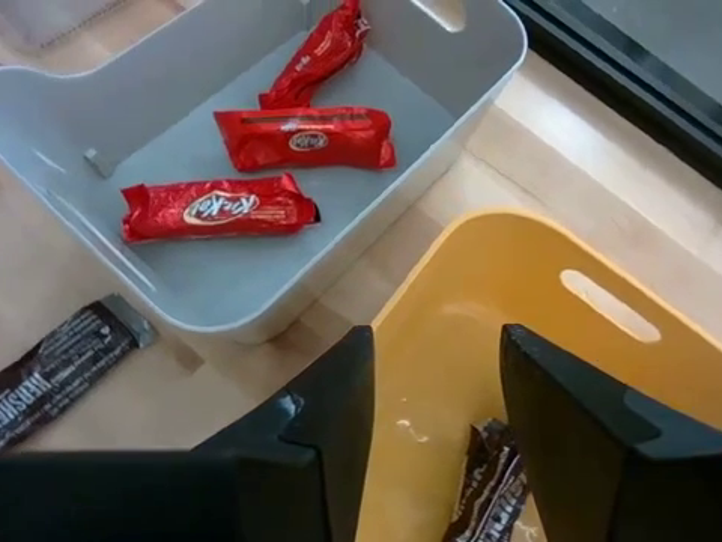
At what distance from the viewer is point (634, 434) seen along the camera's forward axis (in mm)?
58

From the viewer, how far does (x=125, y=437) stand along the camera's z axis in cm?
22.7

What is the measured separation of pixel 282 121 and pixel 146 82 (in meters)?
0.065

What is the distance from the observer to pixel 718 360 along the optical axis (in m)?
0.171

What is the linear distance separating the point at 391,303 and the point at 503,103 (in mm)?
186

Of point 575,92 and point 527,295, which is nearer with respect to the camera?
point 527,295

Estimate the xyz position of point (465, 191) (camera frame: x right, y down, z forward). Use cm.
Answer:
(6.0, -4.5, 27.4)

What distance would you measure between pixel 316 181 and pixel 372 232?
0.179 feet

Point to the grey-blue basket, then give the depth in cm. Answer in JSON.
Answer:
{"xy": [421, 112], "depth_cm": 28.3}

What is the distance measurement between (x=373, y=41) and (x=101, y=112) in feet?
0.497

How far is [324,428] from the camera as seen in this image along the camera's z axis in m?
0.064

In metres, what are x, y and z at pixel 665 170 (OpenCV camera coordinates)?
(0.188, -0.062, 0.286)

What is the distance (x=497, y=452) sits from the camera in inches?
8.22

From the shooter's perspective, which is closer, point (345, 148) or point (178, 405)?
point (178, 405)

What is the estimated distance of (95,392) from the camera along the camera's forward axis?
23.3 cm

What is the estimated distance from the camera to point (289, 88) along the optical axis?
0.261 metres

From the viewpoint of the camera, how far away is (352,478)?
0.259ft

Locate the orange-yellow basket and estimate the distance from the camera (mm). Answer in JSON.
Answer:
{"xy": [647, 375], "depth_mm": 202}

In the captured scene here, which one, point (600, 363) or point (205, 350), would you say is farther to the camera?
point (205, 350)

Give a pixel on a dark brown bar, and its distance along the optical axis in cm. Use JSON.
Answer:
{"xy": [485, 482], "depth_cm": 20.3}
